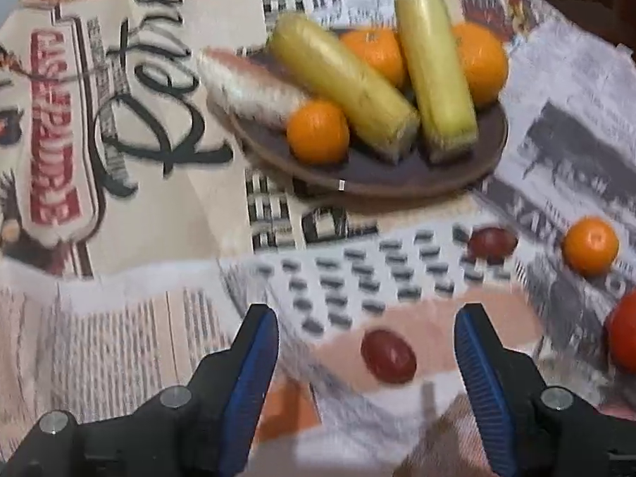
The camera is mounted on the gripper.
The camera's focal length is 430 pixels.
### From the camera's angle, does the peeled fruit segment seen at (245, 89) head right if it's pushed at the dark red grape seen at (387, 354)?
yes

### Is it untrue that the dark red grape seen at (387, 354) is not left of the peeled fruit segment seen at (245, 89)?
no

